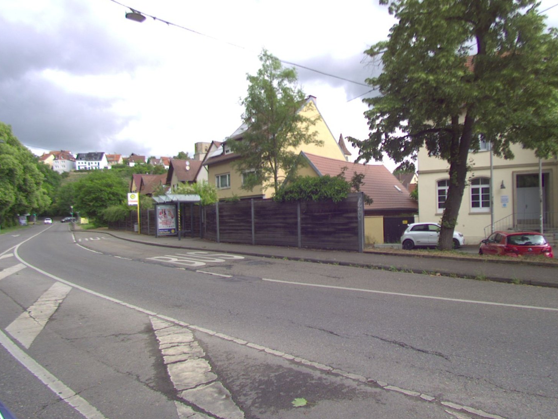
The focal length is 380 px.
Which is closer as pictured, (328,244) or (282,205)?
(328,244)

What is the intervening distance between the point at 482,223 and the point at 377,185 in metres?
12.1

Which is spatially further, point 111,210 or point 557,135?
point 111,210

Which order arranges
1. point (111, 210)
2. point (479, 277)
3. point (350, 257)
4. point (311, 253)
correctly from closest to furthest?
1. point (479, 277)
2. point (350, 257)
3. point (311, 253)
4. point (111, 210)

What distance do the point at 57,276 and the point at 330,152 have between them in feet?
105

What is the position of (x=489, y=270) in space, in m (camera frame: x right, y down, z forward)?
(4.80, 1.36, 8.47)

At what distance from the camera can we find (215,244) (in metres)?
19.3

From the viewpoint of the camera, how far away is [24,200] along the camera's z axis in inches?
2402

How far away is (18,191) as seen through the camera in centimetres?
6061

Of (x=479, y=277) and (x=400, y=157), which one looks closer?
(x=479, y=277)

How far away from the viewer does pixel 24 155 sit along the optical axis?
5403cm

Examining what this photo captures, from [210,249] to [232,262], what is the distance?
3932mm

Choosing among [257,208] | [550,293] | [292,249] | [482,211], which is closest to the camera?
[550,293]

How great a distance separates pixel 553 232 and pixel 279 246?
48.4 ft

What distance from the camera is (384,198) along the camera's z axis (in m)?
32.1

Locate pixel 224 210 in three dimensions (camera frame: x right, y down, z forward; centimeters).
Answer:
(-274, 3, 1941)

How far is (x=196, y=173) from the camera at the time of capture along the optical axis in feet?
194

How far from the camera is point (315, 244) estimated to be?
1474 cm

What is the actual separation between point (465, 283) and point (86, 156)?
122 ft

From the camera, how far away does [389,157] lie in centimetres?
1599

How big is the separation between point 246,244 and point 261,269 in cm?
683

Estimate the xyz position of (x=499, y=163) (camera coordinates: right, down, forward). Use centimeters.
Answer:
(1336, -269, 2253)

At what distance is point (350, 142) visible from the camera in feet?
50.0
